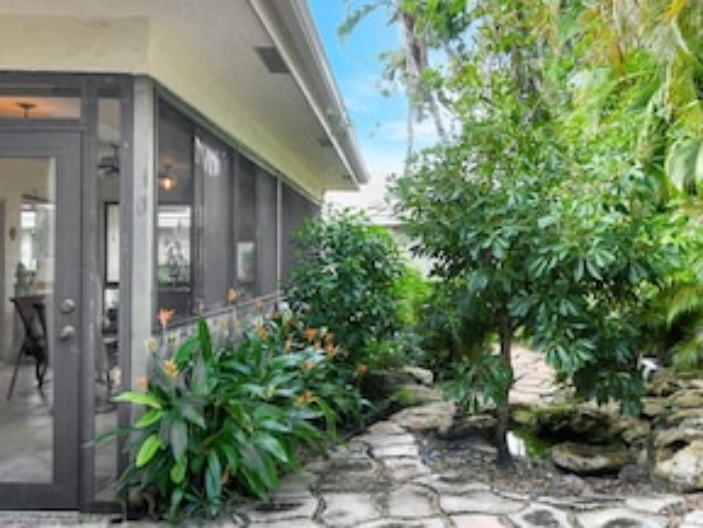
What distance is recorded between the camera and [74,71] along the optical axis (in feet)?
14.3

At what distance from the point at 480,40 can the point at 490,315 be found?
2641mm

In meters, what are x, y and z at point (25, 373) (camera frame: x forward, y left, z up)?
(4.60, 1.92, -0.64)

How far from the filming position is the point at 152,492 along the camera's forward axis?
439 centimetres

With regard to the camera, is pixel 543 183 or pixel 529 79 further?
pixel 529 79

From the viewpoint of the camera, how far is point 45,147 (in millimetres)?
4388

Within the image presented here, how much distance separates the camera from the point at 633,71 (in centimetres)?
667

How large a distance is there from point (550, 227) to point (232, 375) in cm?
227

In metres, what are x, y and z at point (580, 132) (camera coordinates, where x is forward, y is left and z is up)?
(5.78, -1.89, 1.08)

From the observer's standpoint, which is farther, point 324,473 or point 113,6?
point 324,473

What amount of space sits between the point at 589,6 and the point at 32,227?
4209 millimetres

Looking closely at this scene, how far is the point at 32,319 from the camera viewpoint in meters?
4.53

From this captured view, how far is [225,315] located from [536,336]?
2944 mm

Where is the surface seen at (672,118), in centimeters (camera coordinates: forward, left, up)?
(651, -302, 137)

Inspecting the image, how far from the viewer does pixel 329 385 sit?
5534mm

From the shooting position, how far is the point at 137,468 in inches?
169

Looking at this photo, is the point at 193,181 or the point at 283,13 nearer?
the point at 283,13

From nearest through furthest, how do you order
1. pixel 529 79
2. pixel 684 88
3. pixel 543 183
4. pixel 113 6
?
pixel 113 6
pixel 543 183
pixel 684 88
pixel 529 79

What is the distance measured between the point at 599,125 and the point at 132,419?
5.13m

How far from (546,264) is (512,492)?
58.3 inches

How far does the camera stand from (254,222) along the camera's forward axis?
313 inches

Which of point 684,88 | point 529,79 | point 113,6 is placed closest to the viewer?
point 113,6

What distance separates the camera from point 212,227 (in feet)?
20.1
